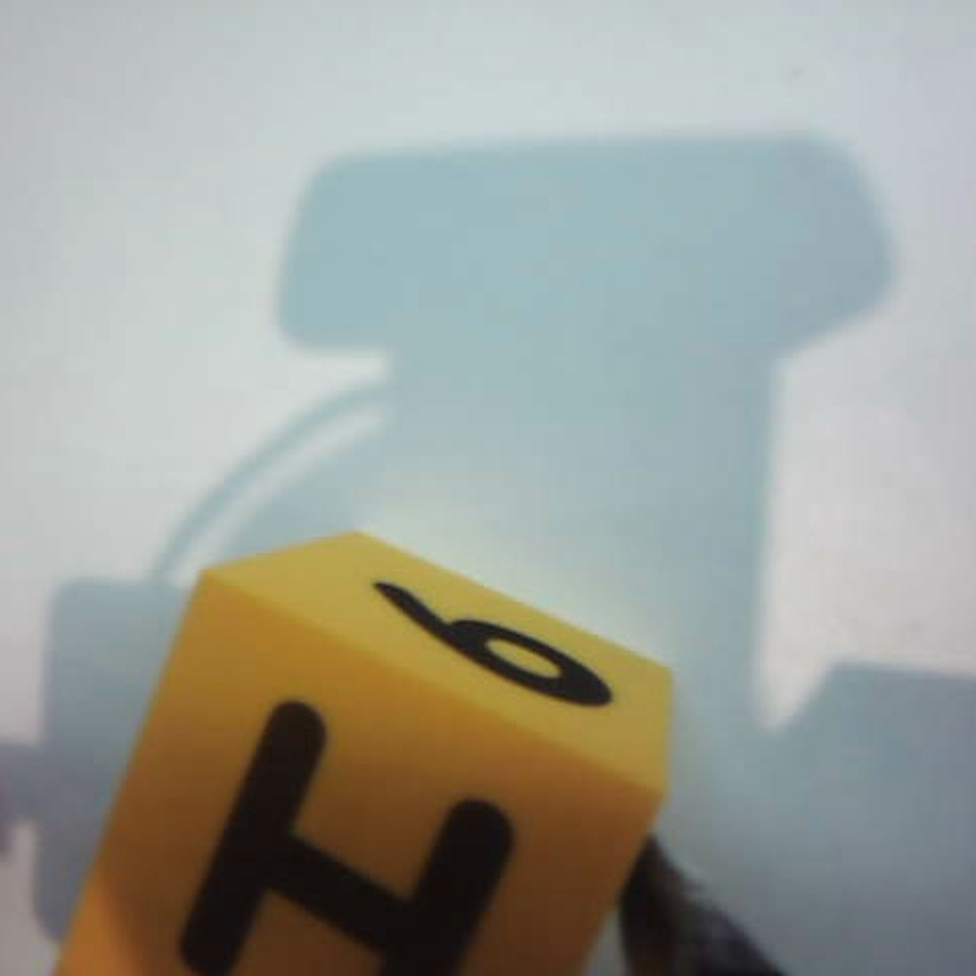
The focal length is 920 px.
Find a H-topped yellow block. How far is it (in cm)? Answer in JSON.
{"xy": [397, 773], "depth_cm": 8.3}
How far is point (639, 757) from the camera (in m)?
0.084
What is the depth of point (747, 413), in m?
0.122
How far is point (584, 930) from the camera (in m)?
0.080
